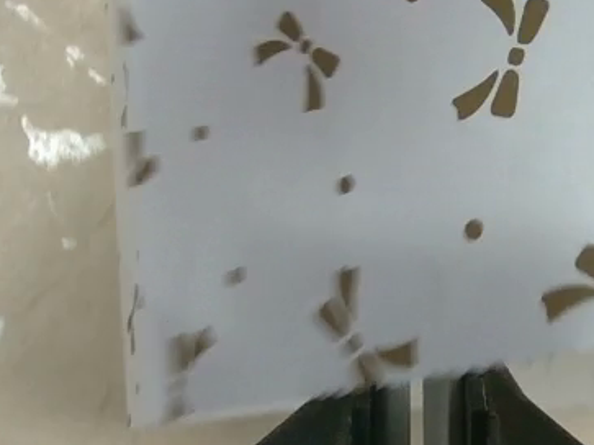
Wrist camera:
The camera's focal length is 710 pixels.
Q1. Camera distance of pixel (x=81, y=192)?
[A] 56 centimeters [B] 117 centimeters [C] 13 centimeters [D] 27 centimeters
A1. D

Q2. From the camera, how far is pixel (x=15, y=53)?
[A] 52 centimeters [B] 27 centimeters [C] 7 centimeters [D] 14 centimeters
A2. B

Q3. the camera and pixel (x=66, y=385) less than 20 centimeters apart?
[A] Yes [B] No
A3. B

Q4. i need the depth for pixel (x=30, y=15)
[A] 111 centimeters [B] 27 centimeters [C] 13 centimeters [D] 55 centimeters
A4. B

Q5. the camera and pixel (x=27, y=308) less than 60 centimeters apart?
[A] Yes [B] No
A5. A

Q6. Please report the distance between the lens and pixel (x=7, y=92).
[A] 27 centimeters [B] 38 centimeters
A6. A

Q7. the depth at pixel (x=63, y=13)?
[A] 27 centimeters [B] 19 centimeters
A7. A

